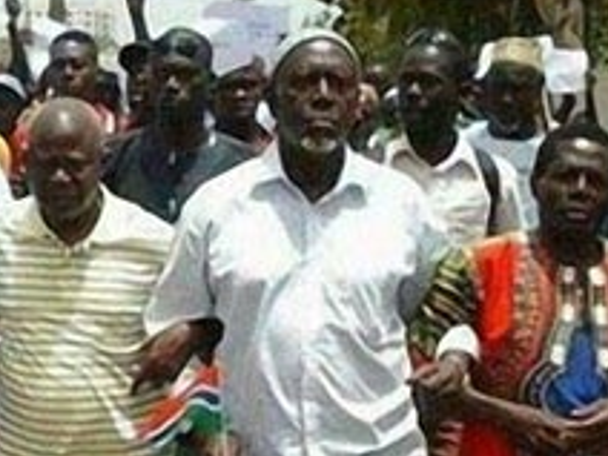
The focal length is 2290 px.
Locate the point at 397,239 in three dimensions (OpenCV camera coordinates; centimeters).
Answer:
(19, 2, 480)

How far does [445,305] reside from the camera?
15.4ft

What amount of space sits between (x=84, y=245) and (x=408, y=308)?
699 millimetres

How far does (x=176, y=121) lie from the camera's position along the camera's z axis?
654cm

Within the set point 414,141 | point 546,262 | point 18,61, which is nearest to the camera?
point 546,262

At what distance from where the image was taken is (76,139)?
4.79m

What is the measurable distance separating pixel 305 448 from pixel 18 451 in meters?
0.63

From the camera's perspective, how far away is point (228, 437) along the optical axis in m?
4.70

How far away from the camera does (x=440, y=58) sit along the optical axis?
21.2 ft

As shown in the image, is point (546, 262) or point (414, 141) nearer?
point (546, 262)

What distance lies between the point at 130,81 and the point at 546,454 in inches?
197

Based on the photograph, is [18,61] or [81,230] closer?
[81,230]

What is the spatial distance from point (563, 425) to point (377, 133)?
151 inches

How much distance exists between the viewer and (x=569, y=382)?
4.64 meters

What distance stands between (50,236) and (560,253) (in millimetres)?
1074

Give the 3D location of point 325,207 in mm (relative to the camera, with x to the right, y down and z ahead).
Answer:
(44, -42, 4770)

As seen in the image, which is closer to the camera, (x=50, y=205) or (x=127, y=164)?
(x=50, y=205)

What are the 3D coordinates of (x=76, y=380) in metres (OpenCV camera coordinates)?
(-0.48, 0.32, 4.80)

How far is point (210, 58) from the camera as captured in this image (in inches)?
279

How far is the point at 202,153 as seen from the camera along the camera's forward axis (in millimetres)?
6447

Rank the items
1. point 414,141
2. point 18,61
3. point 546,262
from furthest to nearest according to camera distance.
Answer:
1. point 18,61
2. point 414,141
3. point 546,262

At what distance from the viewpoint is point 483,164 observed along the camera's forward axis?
6455 millimetres

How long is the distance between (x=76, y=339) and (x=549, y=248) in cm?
101
